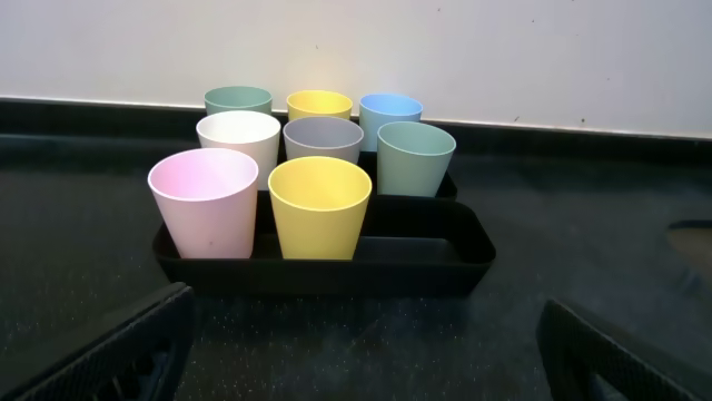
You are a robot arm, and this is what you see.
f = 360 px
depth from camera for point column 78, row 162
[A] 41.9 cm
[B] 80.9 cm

A

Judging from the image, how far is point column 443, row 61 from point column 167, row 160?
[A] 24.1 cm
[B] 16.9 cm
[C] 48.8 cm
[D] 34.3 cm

D

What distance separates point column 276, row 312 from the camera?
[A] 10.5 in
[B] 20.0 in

A

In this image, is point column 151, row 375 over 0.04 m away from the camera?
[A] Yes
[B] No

A

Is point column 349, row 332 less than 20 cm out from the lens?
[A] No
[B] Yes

A

